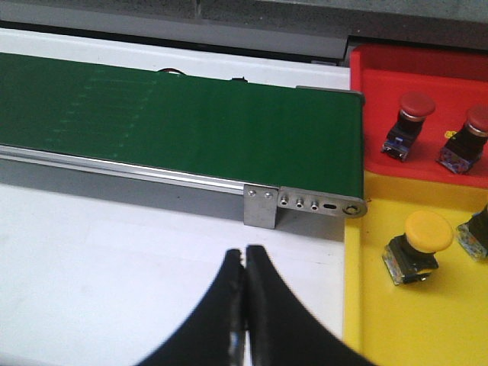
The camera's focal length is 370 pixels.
Question: Distance and direction, both horizontal and vertical, from the gripper's aim to the yellow tray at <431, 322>?
a) left by 6.4in and down by 6.6in
b) right by 6.4in and down by 6.6in
c) right by 6.4in and up by 6.6in
d) left by 6.4in and up by 6.6in
Answer: b

Question: Tell me whether the yellow button at <428, 230> sits left of the fingers.
a) Yes
b) No
Answer: b

Question: How far apart sideways are the gripper tips and the red button at <415, 103>, and in what direction?
a) right by 7.1in
b) left by 7.1in
Answer: a

Question: How far in the gripper's pointing direction does the yellow tray lie beyond the fingertips?
a) 4.2in
b) 6.7in
Answer: b

Question: Robot self-check: advance 6in in gripper direction; still short of the red button at <415, 103>?
a) Yes
b) No
Answer: a

